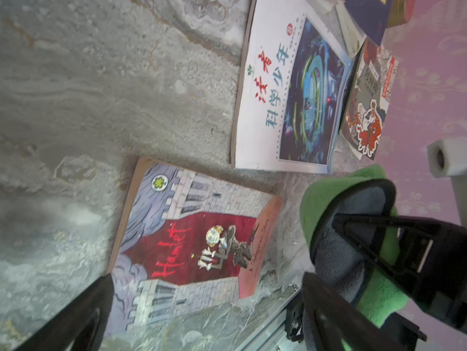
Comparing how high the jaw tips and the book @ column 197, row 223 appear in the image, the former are lower.
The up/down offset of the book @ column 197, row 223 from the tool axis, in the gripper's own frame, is 0.035 meters down.
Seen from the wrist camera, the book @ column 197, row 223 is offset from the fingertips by 0.010 meters to the left.
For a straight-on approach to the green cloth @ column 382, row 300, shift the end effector 0.166 meters to the right and 0.097 meters down.
